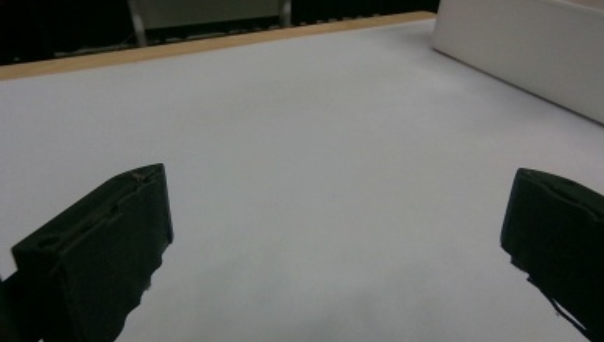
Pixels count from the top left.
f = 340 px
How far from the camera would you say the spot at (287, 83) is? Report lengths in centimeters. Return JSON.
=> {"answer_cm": 36.2}
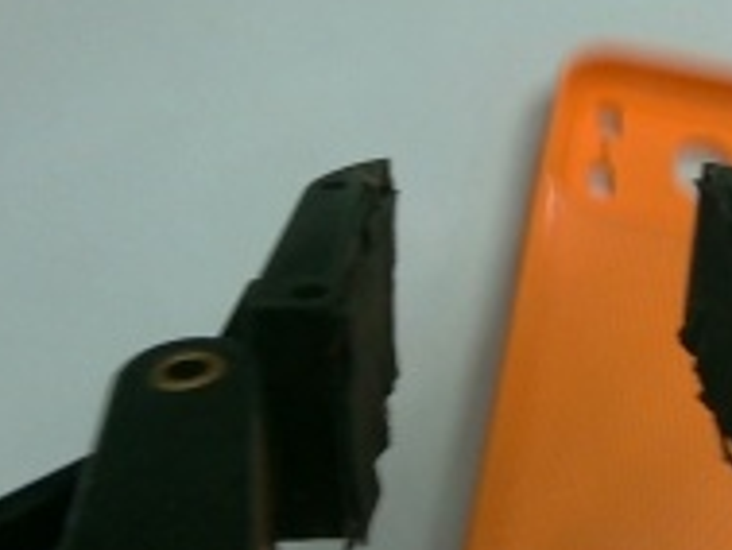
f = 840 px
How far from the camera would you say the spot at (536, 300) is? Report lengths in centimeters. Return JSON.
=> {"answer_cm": 18.5}
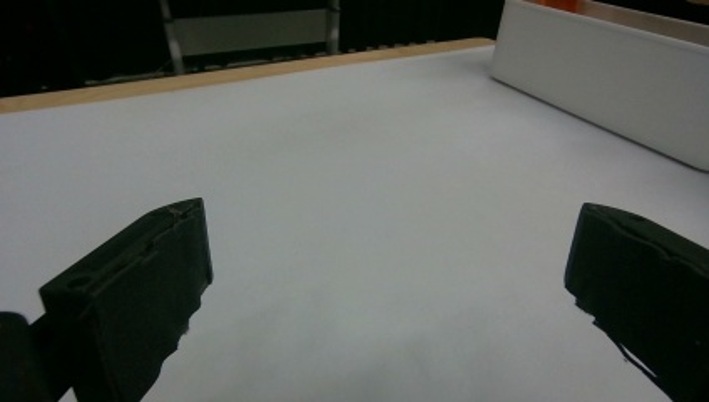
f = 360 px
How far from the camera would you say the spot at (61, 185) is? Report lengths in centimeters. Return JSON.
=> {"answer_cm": 25.1}
